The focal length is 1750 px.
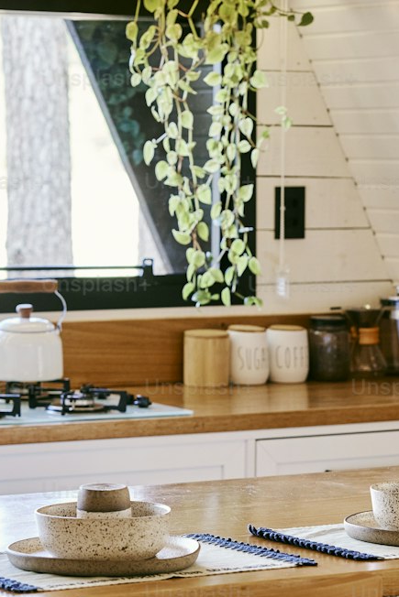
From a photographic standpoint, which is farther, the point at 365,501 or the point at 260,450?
the point at 260,450

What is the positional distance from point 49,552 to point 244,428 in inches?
75.2

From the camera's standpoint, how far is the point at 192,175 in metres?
5.25

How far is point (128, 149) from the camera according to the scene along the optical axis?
5.19 metres

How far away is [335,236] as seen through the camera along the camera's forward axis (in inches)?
210

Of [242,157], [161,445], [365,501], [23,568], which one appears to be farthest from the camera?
[242,157]

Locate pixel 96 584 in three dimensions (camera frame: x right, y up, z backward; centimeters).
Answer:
(-15, -41, -252)

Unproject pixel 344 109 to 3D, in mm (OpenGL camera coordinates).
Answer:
(431, 563, -5185)

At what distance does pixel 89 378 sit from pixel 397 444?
906 millimetres

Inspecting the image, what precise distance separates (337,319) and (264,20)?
2.99 feet

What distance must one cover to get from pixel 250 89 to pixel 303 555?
2.63 m

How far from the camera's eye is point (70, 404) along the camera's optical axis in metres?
4.43

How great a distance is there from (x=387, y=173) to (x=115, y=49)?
0.88 meters

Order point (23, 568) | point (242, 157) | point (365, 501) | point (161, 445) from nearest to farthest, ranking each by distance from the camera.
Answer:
point (23, 568) → point (365, 501) → point (161, 445) → point (242, 157)

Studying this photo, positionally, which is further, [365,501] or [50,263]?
[50,263]

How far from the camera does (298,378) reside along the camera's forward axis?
5148 millimetres

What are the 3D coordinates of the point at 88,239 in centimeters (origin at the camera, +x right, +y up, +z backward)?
(-33, 17, -518)

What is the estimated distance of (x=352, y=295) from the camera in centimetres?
540

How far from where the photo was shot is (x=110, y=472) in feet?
14.3

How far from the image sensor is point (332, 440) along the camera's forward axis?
15.2 feet

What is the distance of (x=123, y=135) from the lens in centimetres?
518

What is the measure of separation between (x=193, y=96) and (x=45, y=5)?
1.92ft

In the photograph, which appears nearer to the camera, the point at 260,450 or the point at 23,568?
the point at 23,568
